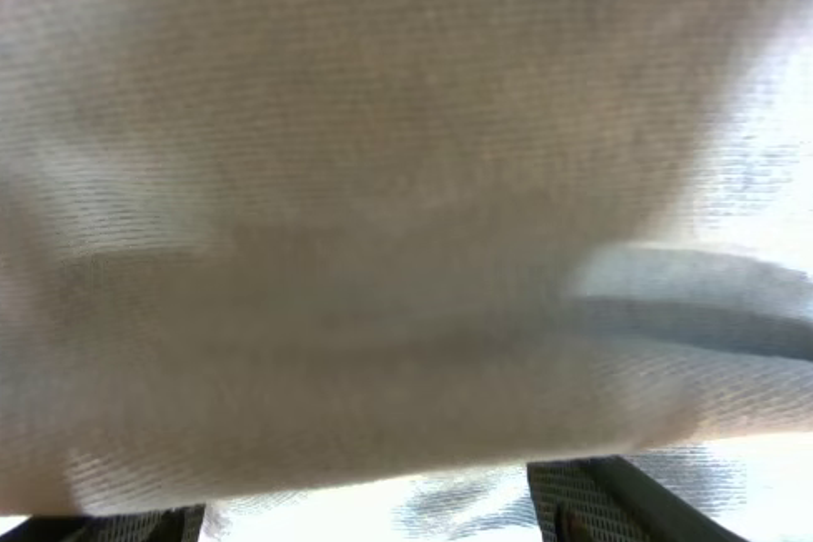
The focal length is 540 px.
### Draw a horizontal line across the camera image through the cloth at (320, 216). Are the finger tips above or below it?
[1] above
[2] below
2

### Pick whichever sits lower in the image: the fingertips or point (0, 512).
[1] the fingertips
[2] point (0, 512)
2

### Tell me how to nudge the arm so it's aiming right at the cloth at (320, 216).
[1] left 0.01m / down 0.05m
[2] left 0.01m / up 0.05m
2

